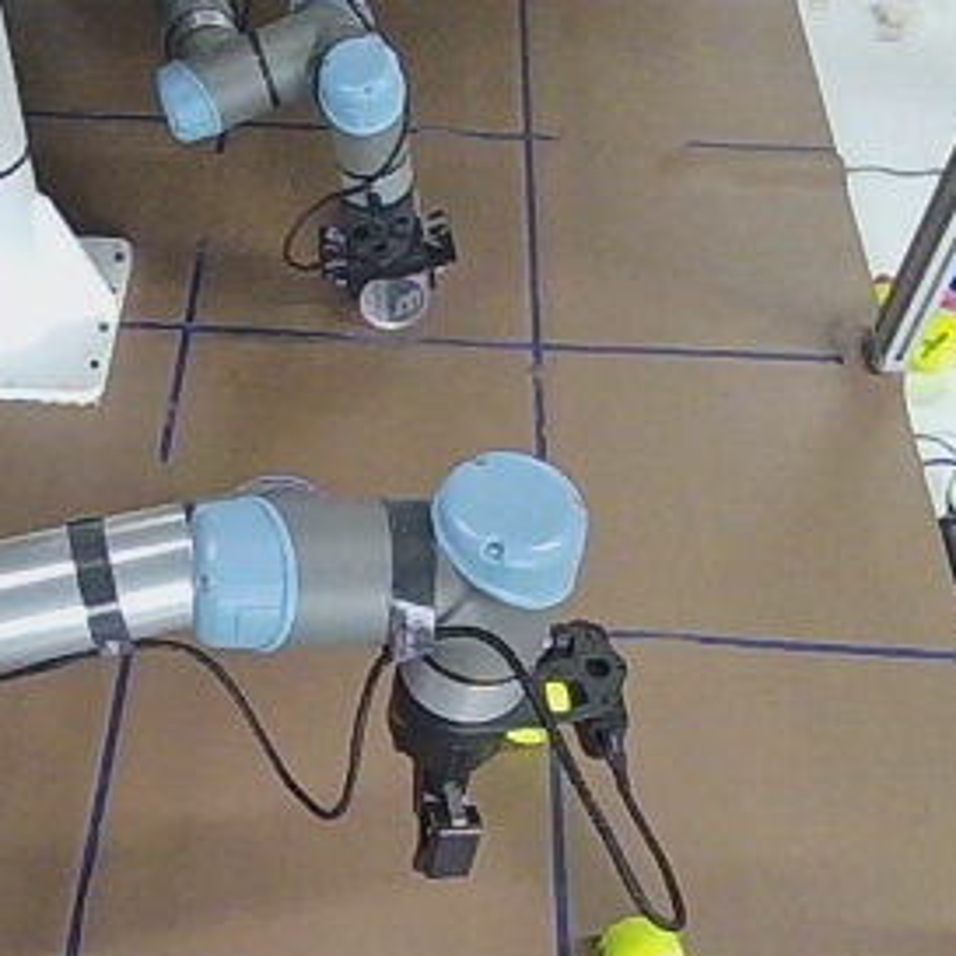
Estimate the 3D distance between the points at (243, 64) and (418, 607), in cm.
84.1
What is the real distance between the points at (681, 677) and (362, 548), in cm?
66.8
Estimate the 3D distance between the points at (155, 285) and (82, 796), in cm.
68.2
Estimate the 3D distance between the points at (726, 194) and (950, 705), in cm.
76.6
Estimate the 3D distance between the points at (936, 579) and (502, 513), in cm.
83.7
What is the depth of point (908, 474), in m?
1.352
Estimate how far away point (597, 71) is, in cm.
178.2
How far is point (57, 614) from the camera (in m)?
0.740
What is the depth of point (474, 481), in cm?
62.7
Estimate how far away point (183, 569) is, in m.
0.742
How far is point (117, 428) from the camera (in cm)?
138.8
